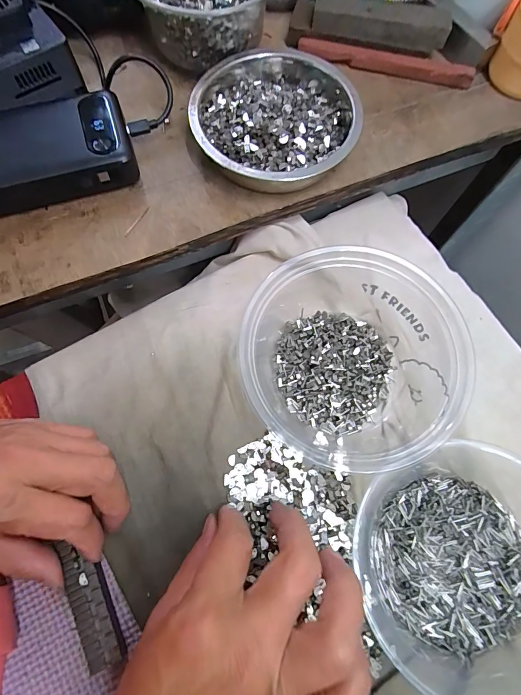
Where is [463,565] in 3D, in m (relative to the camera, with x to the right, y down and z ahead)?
(0.118, 0.126, 0.217)

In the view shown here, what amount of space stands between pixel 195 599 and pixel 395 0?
44.3cm

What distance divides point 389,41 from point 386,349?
25.7 cm

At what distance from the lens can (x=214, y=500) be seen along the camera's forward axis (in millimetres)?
235

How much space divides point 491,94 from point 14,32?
37.1 centimetres

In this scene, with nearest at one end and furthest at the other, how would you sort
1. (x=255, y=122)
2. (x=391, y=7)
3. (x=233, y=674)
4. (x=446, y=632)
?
1. (x=233, y=674)
2. (x=446, y=632)
3. (x=255, y=122)
4. (x=391, y=7)

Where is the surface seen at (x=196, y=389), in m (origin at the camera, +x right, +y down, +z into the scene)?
(-0.045, 0.029, 0.259)

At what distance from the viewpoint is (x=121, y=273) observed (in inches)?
10.48

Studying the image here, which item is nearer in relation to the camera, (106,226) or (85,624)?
(85,624)

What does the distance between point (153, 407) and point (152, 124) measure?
0.21 metres

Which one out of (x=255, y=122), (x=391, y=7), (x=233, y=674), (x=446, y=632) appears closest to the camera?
(x=233, y=674)

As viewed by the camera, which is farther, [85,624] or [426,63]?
[426,63]

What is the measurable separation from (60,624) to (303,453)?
6.75 inches

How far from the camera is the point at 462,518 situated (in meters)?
0.23

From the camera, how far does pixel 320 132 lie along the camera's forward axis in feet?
0.90

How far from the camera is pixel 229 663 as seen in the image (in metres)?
0.14

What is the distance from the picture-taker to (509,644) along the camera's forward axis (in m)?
0.21

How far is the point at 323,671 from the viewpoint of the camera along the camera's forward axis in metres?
0.14

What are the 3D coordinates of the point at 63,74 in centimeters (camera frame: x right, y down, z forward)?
(-14.8, -20.6, 28.1)

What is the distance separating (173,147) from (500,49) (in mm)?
278

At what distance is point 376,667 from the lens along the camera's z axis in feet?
0.68

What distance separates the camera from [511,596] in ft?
0.69

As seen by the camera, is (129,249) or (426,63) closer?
(129,249)
